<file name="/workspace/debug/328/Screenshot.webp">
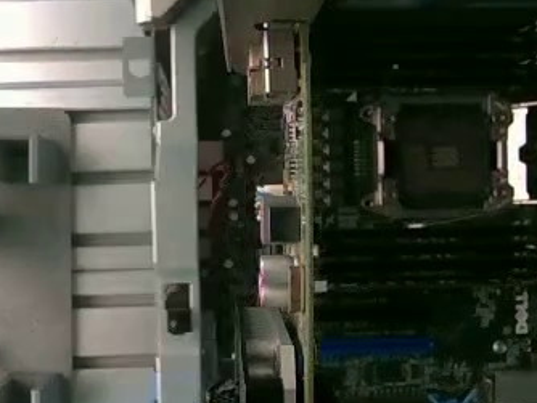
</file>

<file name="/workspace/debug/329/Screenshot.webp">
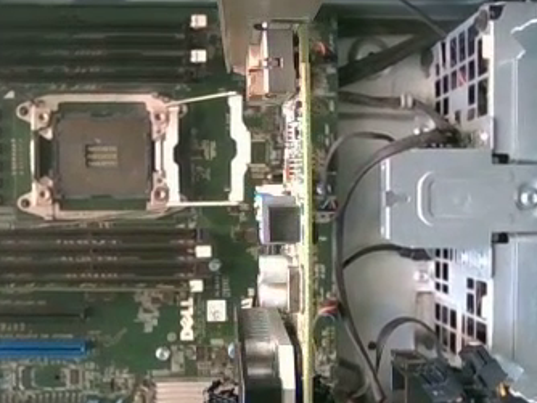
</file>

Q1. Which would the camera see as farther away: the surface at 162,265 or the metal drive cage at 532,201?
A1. The surface at 162,265 is farther.

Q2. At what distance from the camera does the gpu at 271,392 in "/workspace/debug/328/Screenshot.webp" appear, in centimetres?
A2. 12.9 cm, roughly.

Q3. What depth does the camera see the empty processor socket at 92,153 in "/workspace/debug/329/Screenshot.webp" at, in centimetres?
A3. 38.0 cm from the camera.

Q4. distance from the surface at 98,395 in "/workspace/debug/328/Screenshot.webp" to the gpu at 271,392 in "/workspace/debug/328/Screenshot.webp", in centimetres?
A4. Roughly 31.0 cm in a straight line.

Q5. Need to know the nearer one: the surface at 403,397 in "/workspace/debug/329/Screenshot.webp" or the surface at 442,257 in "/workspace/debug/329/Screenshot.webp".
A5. The surface at 403,397 in "/workspace/debug/329/Screenshot.webp" sits closer.

